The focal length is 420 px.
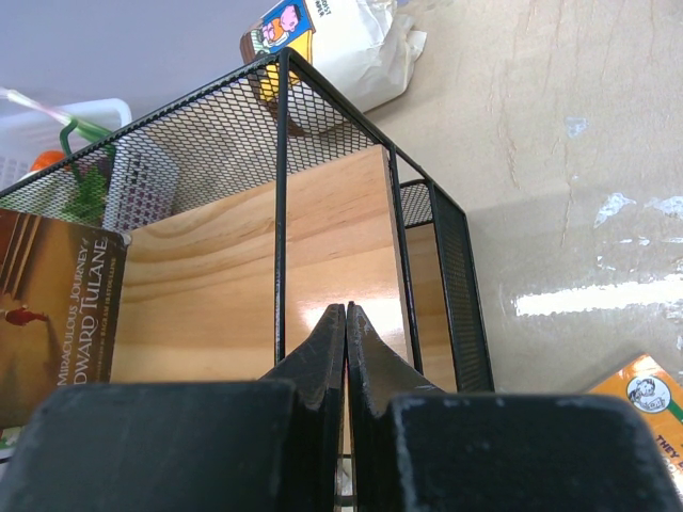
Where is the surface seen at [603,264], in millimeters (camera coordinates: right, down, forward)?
(186, 1, 305)

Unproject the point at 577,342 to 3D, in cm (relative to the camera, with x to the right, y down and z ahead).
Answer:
(16.7, 5.9, 30.5)

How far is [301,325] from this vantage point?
0.222 meters

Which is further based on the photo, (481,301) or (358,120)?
(481,301)

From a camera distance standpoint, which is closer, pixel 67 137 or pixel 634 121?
pixel 634 121

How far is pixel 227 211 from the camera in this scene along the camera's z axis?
0.856 ft

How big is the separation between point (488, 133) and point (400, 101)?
0.310 ft

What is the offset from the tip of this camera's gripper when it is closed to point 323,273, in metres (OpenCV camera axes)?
(-0.012, -0.012, 0.071)

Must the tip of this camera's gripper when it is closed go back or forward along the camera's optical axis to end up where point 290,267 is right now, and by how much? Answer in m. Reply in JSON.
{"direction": "forward", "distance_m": 0.082}

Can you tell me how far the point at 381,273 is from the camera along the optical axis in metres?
0.204

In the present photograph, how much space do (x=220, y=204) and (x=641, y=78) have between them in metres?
0.320

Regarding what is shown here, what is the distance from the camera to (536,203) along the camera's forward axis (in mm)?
334

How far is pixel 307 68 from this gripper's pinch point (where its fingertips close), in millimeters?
91

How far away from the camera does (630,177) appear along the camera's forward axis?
30.4 centimetres

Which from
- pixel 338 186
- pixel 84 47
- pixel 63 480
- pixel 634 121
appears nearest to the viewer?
pixel 63 480

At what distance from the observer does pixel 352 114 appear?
7.38 inches

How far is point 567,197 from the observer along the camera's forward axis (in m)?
0.323

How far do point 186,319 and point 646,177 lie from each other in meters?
0.334

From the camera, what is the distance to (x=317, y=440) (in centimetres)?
4.9

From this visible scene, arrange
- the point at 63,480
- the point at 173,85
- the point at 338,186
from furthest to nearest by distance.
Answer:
the point at 173,85 → the point at 338,186 → the point at 63,480

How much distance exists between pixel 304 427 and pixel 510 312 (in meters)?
0.317

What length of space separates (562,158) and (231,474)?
0.360 metres

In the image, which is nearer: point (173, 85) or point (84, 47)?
point (84, 47)

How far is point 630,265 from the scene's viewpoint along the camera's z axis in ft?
0.974

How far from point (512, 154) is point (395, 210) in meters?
0.188

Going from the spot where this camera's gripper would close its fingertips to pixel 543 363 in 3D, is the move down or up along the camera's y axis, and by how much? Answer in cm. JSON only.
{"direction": "down", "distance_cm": 5.8}

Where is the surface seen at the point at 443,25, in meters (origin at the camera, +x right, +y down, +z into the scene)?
(0.089, -0.226, 0.395)
